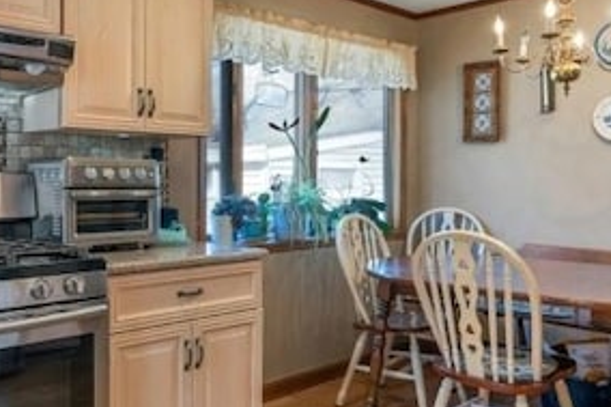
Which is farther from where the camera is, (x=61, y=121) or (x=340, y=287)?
(x=340, y=287)

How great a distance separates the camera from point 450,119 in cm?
441

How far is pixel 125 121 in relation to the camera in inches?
94.4

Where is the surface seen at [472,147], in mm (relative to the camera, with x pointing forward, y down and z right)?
(4310, -359, 1044)

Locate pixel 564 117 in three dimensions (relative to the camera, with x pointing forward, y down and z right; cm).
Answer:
(393, -50, 147)

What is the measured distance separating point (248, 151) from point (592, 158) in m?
1.92

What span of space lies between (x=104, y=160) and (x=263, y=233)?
4.71 ft

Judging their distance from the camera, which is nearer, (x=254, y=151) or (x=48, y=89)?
(x=48, y=89)

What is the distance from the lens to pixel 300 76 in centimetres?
384

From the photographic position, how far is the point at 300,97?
3.86m

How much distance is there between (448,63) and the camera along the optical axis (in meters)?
4.40

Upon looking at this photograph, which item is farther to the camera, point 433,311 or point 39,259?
point 433,311

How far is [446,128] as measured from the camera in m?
4.43

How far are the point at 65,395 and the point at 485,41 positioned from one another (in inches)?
132

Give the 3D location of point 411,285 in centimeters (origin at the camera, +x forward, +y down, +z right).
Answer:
(296, 36, 46)

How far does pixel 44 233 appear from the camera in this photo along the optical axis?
92.3 inches

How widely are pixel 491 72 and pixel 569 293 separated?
2.01m

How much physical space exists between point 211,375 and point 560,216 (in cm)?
247

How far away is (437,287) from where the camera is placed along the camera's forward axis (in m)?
2.57

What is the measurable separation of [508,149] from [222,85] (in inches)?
72.1

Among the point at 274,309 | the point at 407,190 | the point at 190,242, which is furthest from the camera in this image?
the point at 407,190

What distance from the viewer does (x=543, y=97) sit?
3967 millimetres

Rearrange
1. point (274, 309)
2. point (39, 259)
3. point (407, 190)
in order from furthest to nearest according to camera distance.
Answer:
point (407, 190), point (274, 309), point (39, 259)
